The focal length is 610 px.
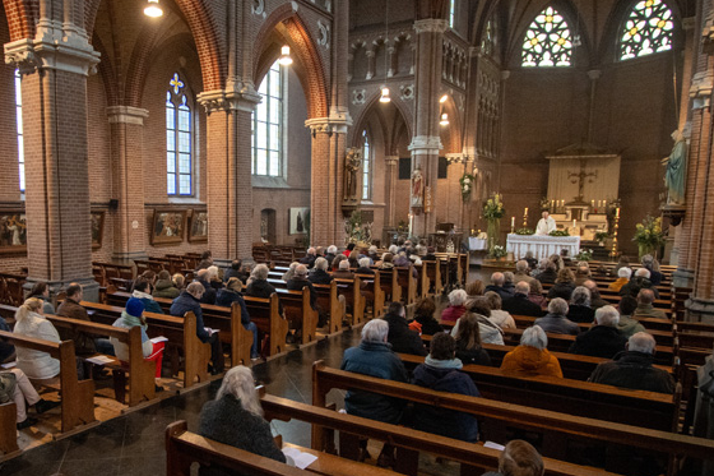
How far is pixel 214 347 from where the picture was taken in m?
7.89

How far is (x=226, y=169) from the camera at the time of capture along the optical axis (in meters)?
14.6

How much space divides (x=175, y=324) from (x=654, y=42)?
31.2m

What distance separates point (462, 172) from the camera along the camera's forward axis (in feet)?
94.7

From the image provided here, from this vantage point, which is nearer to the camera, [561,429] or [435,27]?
[561,429]

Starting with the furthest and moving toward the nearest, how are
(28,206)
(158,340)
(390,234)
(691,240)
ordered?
(390,234)
(691,240)
(28,206)
(158,340)

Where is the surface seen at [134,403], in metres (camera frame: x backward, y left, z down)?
(-6.36, 2.47, 1.84)

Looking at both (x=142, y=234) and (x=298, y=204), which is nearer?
(x=142, y=234)

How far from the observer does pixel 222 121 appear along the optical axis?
14266 millimetres

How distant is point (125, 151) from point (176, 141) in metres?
2.72

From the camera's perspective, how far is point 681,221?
49.9ft

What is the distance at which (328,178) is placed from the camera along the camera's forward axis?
61.3ft

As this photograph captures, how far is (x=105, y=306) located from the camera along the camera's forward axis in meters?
7.95

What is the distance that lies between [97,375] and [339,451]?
3918 mm

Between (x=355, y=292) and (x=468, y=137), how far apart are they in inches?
779

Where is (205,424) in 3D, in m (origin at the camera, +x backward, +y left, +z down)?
(-3.36, 0.88, 1.08)

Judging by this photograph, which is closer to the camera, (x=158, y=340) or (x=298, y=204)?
(x=158, y=340)

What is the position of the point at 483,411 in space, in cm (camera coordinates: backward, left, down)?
(-443, -88, 124)

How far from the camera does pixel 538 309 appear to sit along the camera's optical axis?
908 cm

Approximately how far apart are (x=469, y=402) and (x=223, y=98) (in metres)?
11.2

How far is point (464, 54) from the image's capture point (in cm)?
2849

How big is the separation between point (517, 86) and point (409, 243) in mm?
19673

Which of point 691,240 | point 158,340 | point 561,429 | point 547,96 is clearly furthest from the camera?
point 547,96
